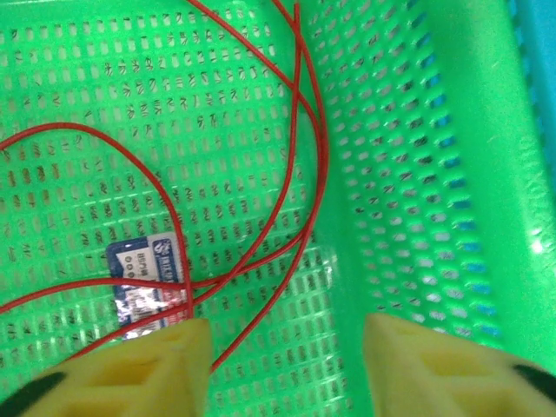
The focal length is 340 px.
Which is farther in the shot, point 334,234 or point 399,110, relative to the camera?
point 334,234

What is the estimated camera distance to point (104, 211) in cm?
16.6

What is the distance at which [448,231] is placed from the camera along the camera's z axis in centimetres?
12.0

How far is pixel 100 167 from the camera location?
167 millimetres

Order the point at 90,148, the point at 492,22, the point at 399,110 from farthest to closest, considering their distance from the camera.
1. the point at 90,148
2. the point at 399,110
3. the point at 492,22

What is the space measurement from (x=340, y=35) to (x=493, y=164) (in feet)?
0.316

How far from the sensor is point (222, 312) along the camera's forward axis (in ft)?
0.567

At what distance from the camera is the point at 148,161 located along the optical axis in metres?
0.171

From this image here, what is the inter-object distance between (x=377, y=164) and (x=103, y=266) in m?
0.139

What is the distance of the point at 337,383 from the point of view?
0.182m

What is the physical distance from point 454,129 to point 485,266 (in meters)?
0.046

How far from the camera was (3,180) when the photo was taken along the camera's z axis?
0.159 meters

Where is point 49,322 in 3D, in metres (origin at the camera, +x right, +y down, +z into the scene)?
(-0.110, 0.054, 0.159)

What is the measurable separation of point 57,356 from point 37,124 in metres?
0.112

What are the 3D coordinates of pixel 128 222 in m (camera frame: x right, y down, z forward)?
(-0.076, 0.007, 0.168)

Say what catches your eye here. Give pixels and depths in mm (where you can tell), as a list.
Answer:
- red cable [296, 93]
- printed label [148, 278]: 166 mm

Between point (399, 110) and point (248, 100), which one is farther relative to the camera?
point (248, 100)

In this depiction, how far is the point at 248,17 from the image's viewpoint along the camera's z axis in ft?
0.598
